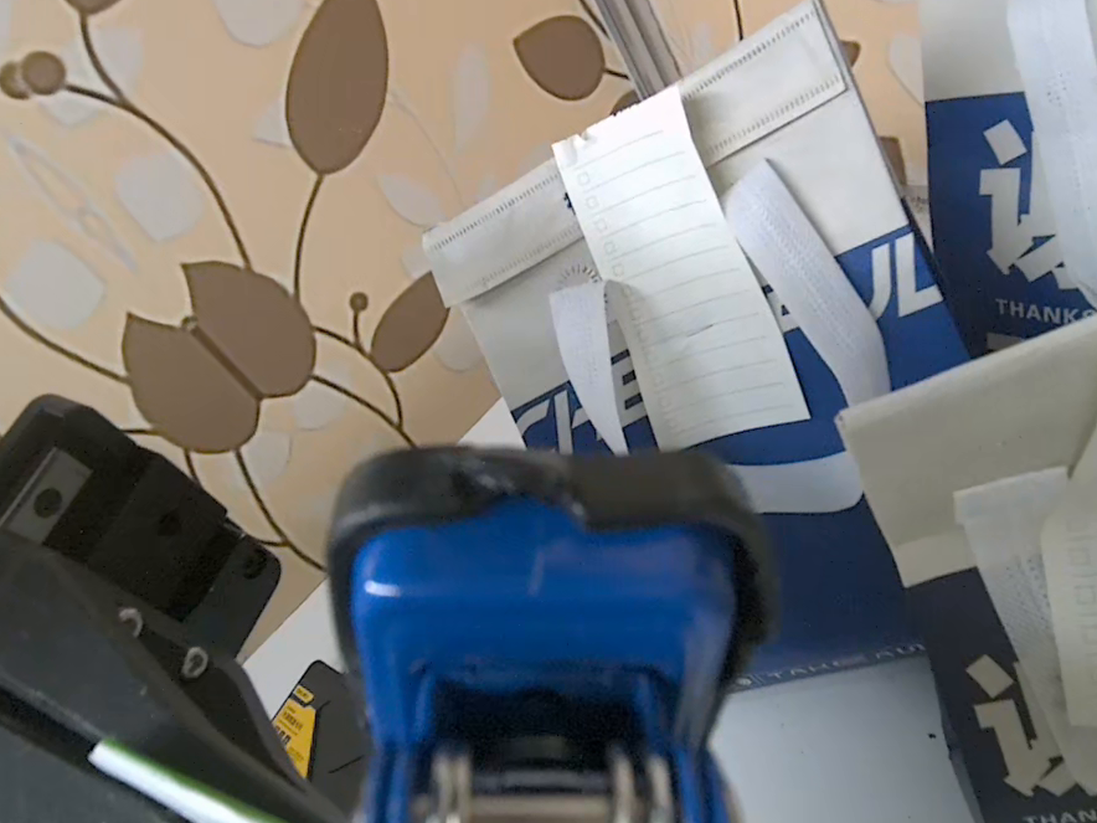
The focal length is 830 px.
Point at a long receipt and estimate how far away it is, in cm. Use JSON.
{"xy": [707, 345], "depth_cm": 35.4}
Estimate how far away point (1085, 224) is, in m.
0.329
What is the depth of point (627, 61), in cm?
80.8
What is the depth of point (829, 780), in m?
0.386
